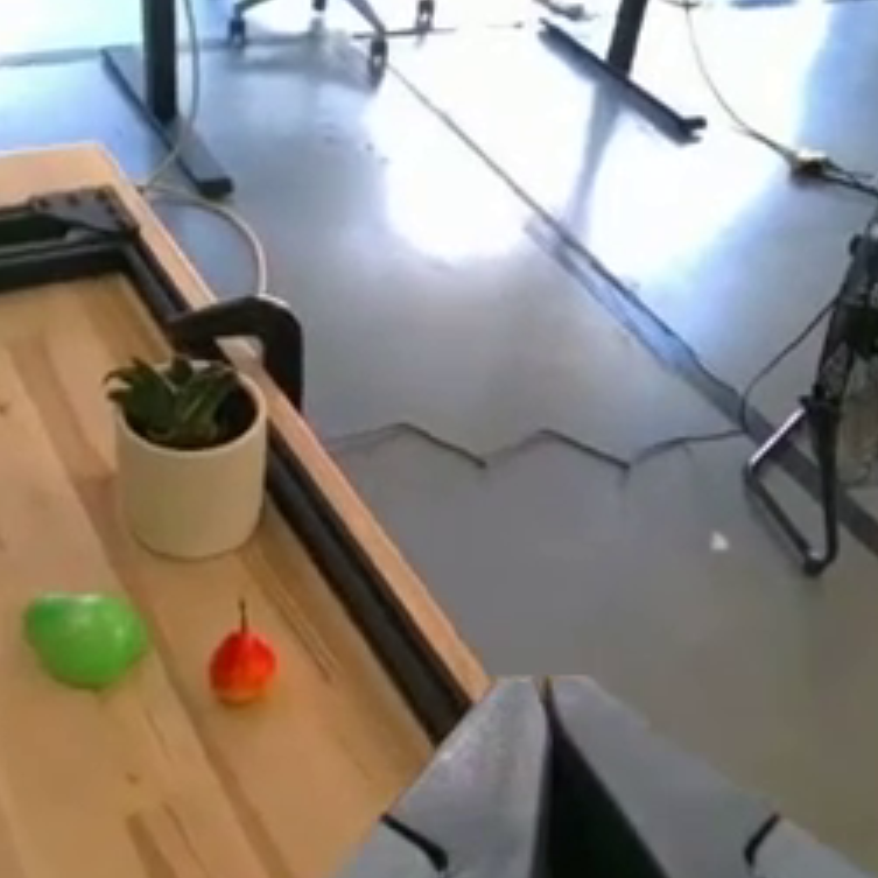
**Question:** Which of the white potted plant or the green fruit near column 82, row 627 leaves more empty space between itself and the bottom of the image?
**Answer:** the white potted plant

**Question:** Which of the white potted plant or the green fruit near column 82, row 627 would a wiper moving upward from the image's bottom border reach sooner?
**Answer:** the green fruit

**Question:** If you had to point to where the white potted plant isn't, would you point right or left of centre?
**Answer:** right

